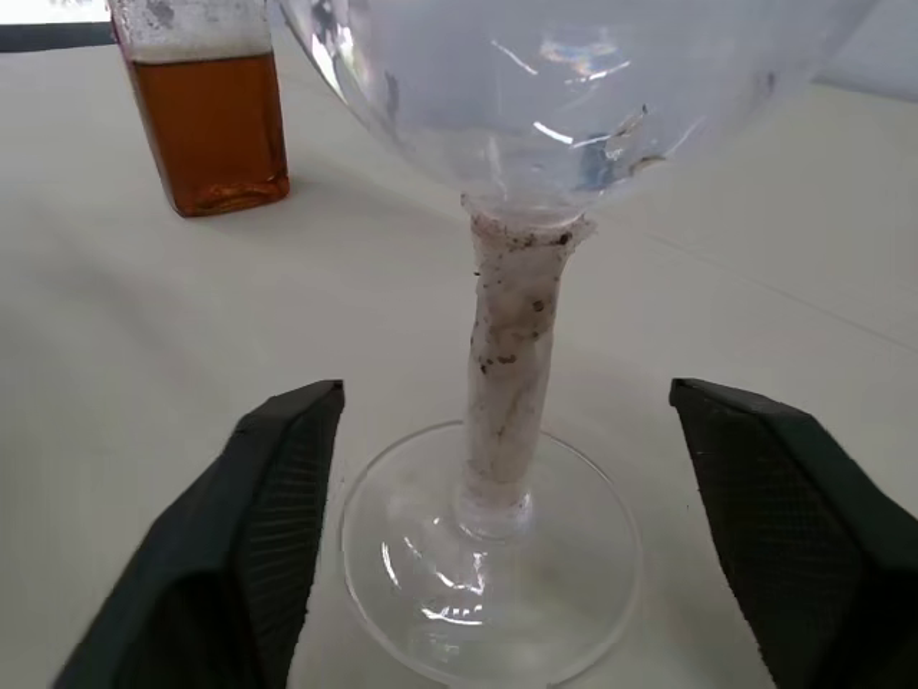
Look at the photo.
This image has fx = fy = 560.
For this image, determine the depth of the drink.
Roughly 0.237 m
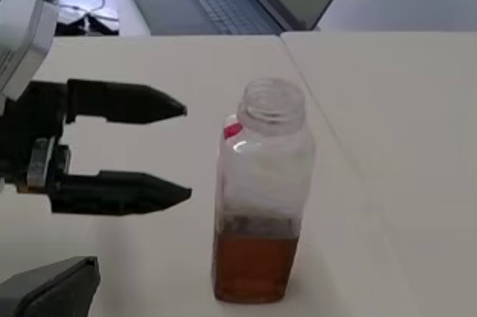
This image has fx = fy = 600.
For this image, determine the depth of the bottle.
Roughly 0.338 m
